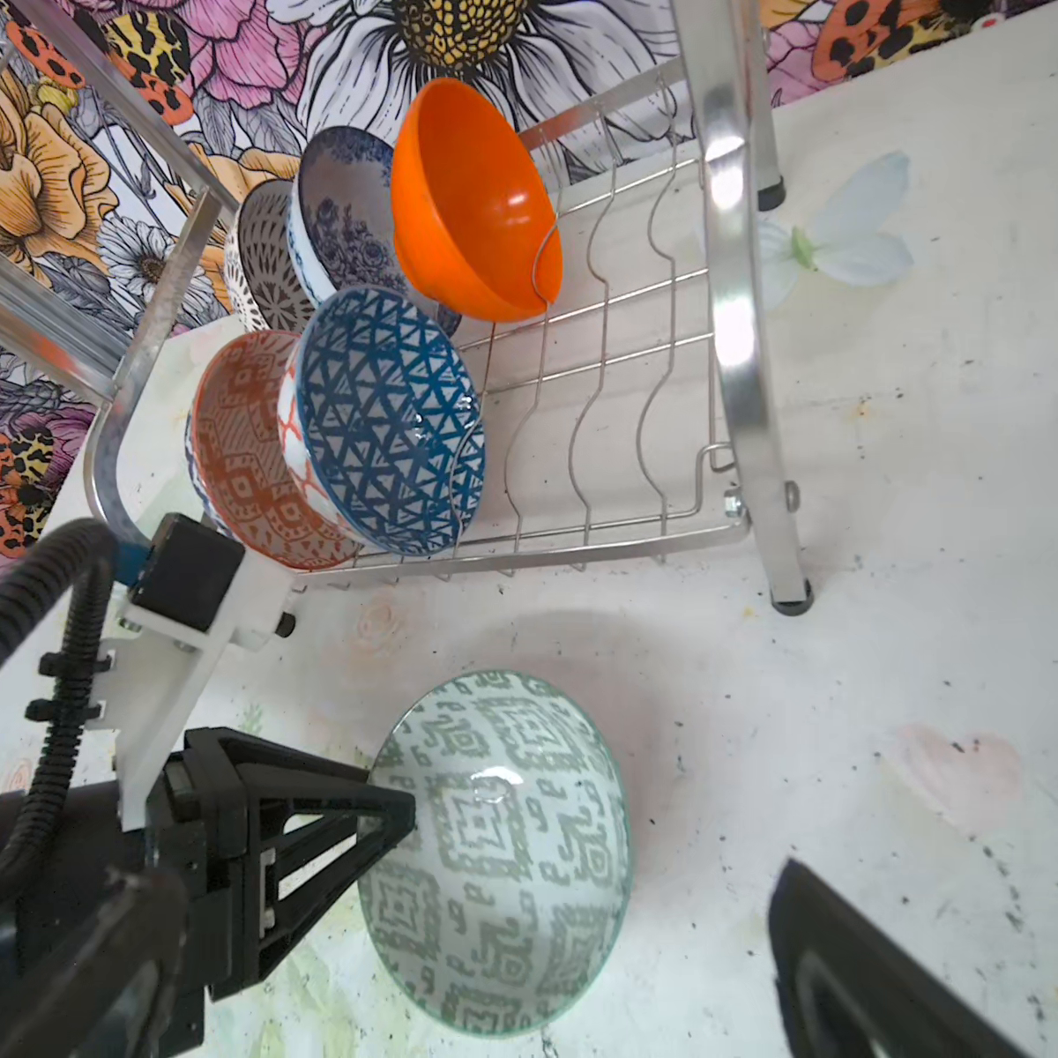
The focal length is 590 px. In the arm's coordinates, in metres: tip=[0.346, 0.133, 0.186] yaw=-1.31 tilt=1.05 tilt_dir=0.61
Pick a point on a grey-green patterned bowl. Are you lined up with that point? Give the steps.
Grey-green patterned bowl: pixel (504, 852)
Where the gripper would land if lowered vertically: (698, 895)
Offset right in the image ~ -0.080 m
Offset up in the image ~ 0.016 m
Image right, in the arm's axes = (cos(yaw), sin(yaw)) = (cos(-1.31), sin(-1.31)) = (0.258, -0.966)
Image up, in the arm's axes = (-sin(yaw), cos(yaw)) = (0.966, 0.258)
Move = offset right * image right + offset up * image up = -0.080 * (0.258, -0.966) + 0.016 * (0.966, 0.258) = (-0.005, 0.081) m
New position = tip + move = (0.346, 0.133) + (-0.005, 0.081) = (0.341, 0.214) m
Length of the move = sqrt((-0.005)**2 + 0.081**2) = 0.081 m
Lined up (within 0.02 m)? 0.081 >= 0.02, so no
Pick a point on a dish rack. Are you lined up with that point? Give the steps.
Dish rack: pixel (733, 320)
Where the gripper would land if lowered vertically: (698, 895)
Offset right in the image ~ 0.059 m
Offset up in the image ~ 0.123 m
Image right, in the arm's axes = (cos(yaw), sin(yaw)) = (cos(-1.31), sin(-1.31)) = (0.258, -0.966)
Image up, in the arm's axes = (-sin(yaw), cos(yaw)) = (0.966, 0.258)
Move = offset right * image right + offset up * image up = 0.059 * (0.258, -0.966) + 0.123 * (0.966, 0.258) = (0.134, -0.025) m
New position = tip + move = (0.346, 0.133) + (0.134, -0.025) = (0.480, 0.108) m
Length of the move = sqrt(0.134**2 + (-0.025)**2) = 0.136 m
Lined up (within 0.02 m)? 0.136 >= 0.02, so no
